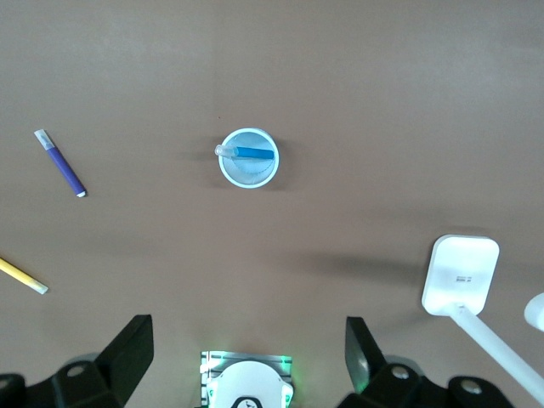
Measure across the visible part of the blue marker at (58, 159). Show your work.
Real size ≈ 13.7 cm
Edge pixels: (38, 130), (83, 196)
Size in pixels = √((83 − 38)² + (196 − 130)²) = 80 px
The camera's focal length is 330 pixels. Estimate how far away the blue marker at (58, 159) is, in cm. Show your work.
Distance = focal length × real size ÷ size in pixels = 330 × 13.7 ÷ 80 = 56.5 cm
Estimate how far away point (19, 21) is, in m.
0.54
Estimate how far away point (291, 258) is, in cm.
64.2
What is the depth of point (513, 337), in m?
0.68
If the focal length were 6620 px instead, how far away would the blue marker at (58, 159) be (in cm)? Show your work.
Distance = focal length × real size ÷ size in pixels = 6620 × 13.7 ÷ 80 = 1133.7 cm
